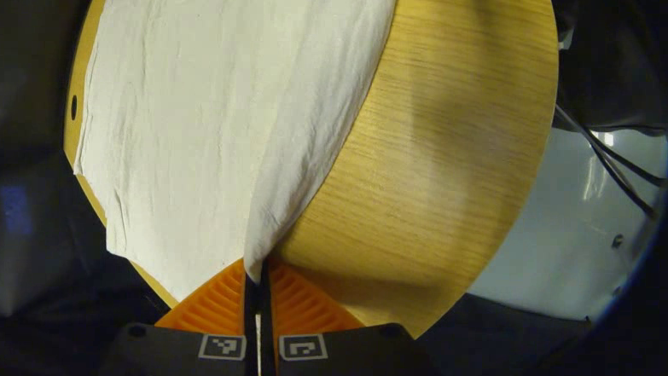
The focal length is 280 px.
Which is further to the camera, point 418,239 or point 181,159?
point 181,159

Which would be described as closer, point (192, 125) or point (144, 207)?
point (192, 125)

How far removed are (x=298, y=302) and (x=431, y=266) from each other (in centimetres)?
5.5

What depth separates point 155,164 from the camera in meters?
0.172

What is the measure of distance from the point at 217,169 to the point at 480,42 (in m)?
0.146

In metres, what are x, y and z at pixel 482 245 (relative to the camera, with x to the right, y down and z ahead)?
(0.059, 0.027, 0.094)

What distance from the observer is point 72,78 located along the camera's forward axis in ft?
1.025

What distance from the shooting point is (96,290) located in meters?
0.421

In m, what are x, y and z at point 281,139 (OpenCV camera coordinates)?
(-0.023, -0.024, 0.116)

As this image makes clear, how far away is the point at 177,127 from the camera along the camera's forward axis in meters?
0.153

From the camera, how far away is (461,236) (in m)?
0.097

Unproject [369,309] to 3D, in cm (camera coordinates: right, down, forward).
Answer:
(2.1, 6.7, 12.1)

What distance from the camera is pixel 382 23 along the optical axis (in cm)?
8.7

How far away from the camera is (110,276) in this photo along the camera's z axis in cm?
46.5

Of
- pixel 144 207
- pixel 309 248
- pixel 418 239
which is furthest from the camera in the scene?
pixel 144 207

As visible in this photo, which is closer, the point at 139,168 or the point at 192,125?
the point at 192,125

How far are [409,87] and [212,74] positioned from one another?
110mm

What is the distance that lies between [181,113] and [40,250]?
57.8cm

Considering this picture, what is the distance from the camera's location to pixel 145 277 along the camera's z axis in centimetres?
22.5

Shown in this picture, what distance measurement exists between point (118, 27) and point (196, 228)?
0.279m

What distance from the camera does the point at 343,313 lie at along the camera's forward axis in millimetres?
95

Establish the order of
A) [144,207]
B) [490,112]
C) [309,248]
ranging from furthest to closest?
[144,207] → [309,248] → [490,112]

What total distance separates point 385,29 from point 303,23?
0.126 feet
